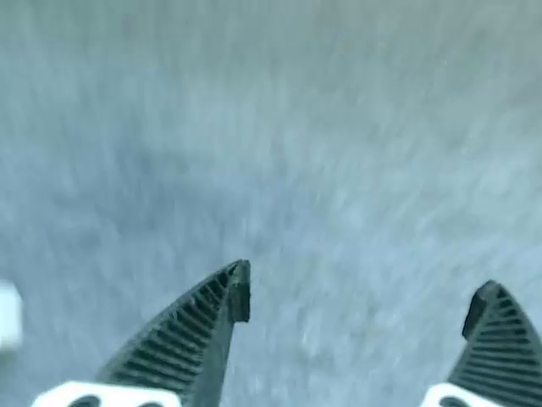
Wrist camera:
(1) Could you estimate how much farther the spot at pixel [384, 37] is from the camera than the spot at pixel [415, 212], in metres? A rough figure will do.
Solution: Approximately 0.04 meters.
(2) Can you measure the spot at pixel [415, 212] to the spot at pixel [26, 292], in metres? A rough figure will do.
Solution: Approximately 0.21 meters.
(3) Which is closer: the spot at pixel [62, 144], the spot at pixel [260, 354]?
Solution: The spot at pixel [260, 354].
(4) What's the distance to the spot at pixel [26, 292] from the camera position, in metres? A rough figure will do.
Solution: Approximately 0.19 meters.
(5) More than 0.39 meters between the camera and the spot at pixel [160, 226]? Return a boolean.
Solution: False
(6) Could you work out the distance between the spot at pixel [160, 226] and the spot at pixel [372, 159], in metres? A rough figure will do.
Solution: Approximately 0.12 meters.
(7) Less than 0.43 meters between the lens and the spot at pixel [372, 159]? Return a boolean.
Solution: True
